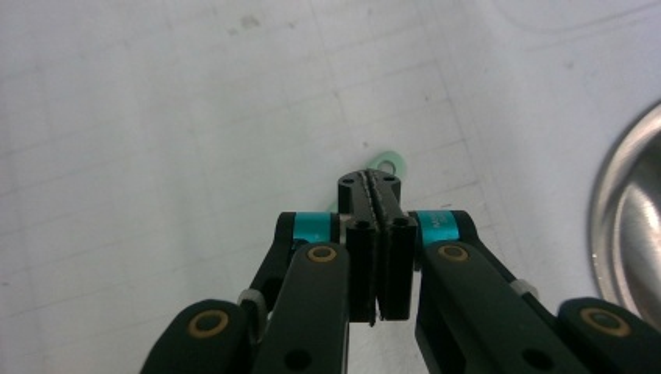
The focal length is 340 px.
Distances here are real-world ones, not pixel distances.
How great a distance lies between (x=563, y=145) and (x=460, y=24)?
0.072 metres

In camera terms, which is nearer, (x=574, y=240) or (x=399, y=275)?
(x=399, y=275)

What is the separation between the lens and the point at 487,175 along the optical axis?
0.487 ft

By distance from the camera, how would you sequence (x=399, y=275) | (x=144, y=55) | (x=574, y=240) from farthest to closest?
(x=144, y=55)
(x=574, y=240)
(x=399, y=275)

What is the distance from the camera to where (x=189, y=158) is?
0.161m

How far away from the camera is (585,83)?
149 millimetres

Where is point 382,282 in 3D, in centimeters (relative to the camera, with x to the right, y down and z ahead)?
(1.2, 2.2, 7.7)

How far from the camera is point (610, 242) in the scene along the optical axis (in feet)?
0.456

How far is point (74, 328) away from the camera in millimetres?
157

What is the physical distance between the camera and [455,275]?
2.38 inches

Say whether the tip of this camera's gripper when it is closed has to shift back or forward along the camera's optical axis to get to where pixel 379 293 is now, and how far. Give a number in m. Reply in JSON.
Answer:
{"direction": "back", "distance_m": 0.034}

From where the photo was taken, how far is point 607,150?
146 mm

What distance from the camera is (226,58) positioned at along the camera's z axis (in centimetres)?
16.5

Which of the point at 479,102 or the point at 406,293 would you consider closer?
the point at 406,293

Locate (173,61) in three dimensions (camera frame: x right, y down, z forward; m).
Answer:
(-0.078, -0.062, 0.167)

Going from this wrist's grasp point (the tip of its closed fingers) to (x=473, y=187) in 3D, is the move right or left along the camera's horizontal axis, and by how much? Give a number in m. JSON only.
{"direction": "right", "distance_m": 0.054}

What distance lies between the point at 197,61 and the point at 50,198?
9.8 centimetres

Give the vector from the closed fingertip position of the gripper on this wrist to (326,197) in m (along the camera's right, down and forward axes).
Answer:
(-0.011, -0.002, 0.041)

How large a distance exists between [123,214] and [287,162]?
82 mm

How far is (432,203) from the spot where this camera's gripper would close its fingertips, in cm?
5.1

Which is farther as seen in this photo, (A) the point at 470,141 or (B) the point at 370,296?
(A) the point at 470,141

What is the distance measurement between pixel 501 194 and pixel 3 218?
0.774ft

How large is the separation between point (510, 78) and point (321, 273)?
139mm

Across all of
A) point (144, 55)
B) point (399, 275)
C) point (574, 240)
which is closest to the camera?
point (399, 275)

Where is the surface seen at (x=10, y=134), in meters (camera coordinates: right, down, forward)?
(-0.162, -0.026, 0.170)

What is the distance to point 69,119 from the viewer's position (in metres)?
0.168

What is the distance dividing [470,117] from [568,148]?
0.044 m
